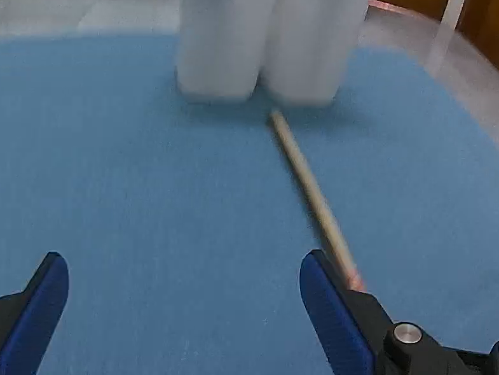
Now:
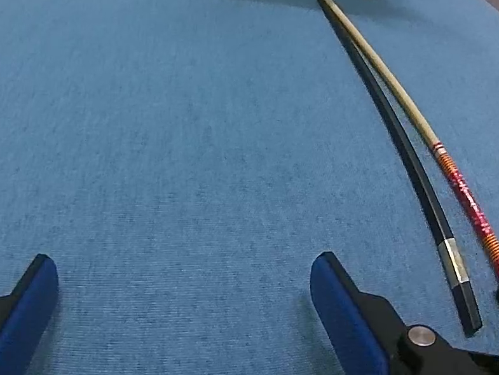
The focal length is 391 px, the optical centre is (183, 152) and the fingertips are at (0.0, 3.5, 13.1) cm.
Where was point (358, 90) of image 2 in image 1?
[298, 221]
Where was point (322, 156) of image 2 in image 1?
[256, 280]
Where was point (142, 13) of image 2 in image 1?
[99, 139]
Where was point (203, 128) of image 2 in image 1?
[149, 266]
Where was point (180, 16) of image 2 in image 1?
[134, 139]
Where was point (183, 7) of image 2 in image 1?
[137, 130]
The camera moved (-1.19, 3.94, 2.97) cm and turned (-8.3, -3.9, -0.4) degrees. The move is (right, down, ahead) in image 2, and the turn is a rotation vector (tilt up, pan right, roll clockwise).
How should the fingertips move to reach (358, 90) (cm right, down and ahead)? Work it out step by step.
Same point in image 1: (298, 221)
Lens distortion: too large to triangulate
Estimated depth ≈ 19.5 cm
Right of the camera ≈ 9.5 cm
Down from the camera ≈ -3.3 cm
From the fingertips = (right, down, depth) - fingertips = (9.5, -3.3, 19.5) - (0.0, 3.5, 13.1) = (9.5, -6.8, 6.4) cm
Would closing now pinch that exact spot? no
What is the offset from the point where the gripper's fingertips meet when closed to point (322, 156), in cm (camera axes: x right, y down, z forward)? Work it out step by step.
Same point in image 1: (256, 280)
Lens distortion: too large to triangulate
Estimated depth ≈ 16.3 cm
Right of the camera ≈ 6.1 cm
Down from the camera ≈ 0.2 cm
From the fingertips = (right, down, depth) - fingertips = (6.1, 0.2, 16.3) - (0.0, 3.5, 13.1) = (6.1, -3.3, 3.2) cm
Would closing now pinch that exact spot? no
